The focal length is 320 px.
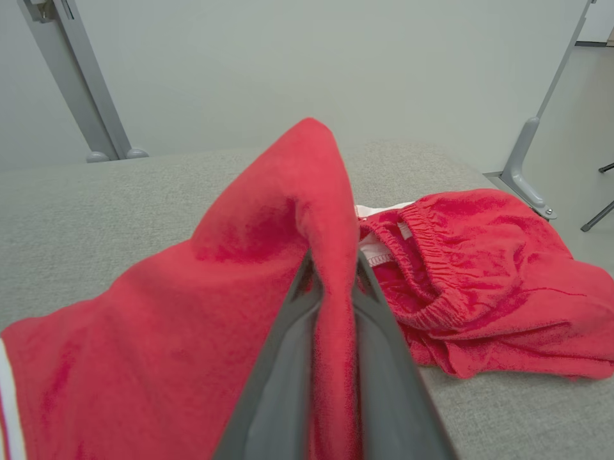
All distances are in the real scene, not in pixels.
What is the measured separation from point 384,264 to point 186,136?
563 millimetres

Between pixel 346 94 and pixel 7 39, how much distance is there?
0.58 metres

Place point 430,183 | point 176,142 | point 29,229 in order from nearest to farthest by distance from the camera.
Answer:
point 29,229 → point 430,183 → point 176,142

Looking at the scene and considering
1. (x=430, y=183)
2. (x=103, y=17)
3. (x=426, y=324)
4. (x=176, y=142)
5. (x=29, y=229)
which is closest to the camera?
(x=426, y=324)

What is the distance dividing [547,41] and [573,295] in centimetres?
72.0

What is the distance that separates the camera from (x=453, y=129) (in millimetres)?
731

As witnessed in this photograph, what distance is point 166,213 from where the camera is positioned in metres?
0.28

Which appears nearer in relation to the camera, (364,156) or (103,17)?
(364,156)

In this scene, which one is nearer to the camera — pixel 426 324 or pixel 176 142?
pixel 426 324

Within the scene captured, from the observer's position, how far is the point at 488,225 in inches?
8.93

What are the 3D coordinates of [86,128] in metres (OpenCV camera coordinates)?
(-0.420, -0.194, 0.612)

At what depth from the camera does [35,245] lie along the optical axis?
0.808ft

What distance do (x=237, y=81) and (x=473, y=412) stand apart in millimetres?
608

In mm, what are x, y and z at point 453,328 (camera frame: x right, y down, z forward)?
(79, 52, 165)

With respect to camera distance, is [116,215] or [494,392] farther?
[116,215]

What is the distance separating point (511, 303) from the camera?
173mm

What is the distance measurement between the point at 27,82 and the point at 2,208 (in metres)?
0.41

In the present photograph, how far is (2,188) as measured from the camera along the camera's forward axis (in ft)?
1.00

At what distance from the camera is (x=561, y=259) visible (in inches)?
8.22

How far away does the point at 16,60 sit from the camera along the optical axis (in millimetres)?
518

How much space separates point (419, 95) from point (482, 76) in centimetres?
14.6

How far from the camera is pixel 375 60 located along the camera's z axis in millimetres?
601

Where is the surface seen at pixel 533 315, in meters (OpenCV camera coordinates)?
(0.125, 0.047, 0.167)
